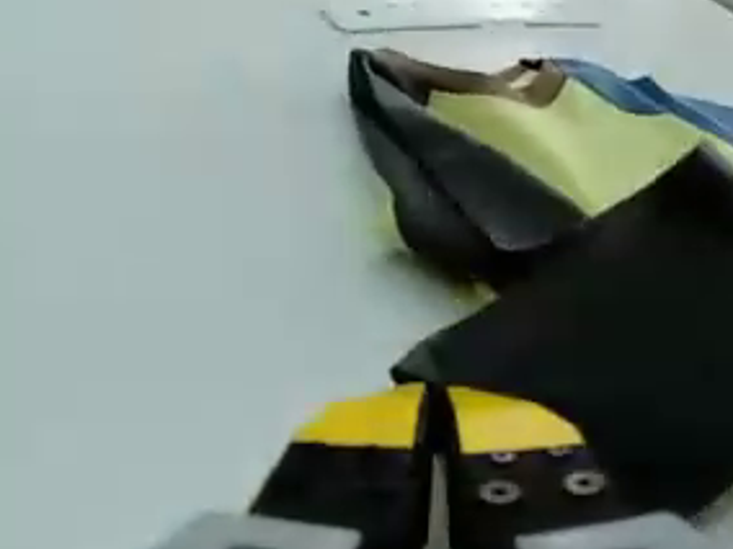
From the thin pale strip seen at [447, 16] to the spot at [437, 228] it is 0.285 metres.
From the spot at [68, 429] to the spot at [16, 168] it is 0.142 metres.
From the spot at [571, 179] to the spot at [545, 212] it is 0.065 metres.
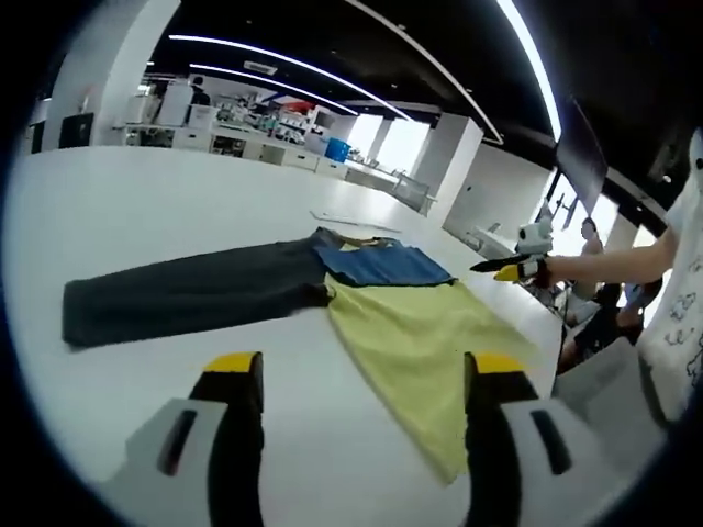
From the garment seen at [334, 288] to the spot at [246, 400] it is 0.206 metres.
From the spot at [263, 107] to the spot at [287, 86] it is 0.904 metres.
From the spot at [438, 80] to the spot at [185, 152] it is 4.190 metres.
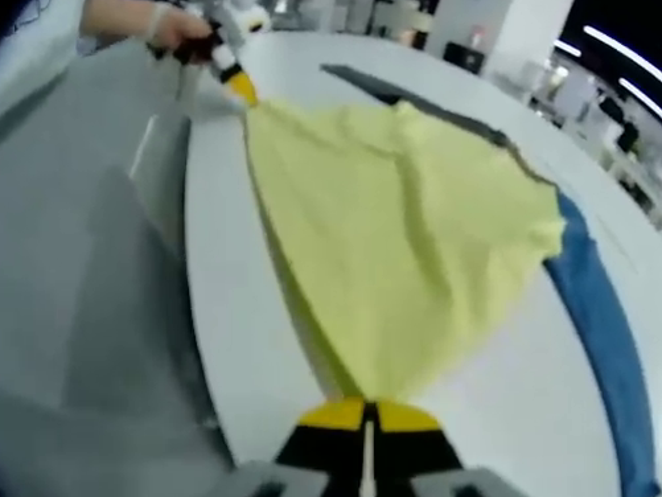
From the spot at [527, 82] to the yellow garment seen at [393, 245] it is 2.768 metres.
From the spot at [538, 74] to the spot at [279, 290] it is 2.816 metres.
From the spot at [485, 242] to the spot at [337, 304] it is 0.138 metres.
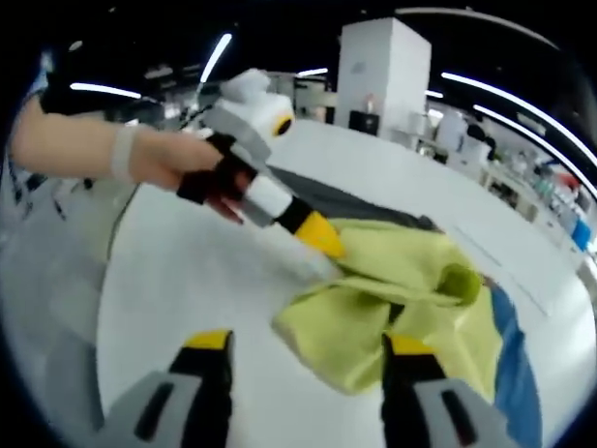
From the spot at [477, 206] to the spot at [449, 106] it is 5.687 metres.
From the spot at [165, 211] to the spot at [287, 183] it is 0.241 metres.
From the spot at [428, 164] to the spot at [316, 78] it is 5.316 metres.
